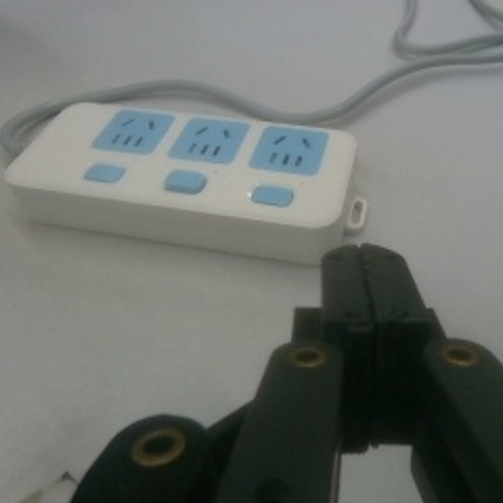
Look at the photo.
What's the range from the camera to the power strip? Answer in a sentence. It's about 0.213m away.
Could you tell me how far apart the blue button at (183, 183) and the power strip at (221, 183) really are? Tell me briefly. 0.017m or so.
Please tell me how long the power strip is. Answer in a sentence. I'd guess 0.177m.
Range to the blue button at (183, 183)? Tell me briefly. Roughly 0.210m from the viewpoint.
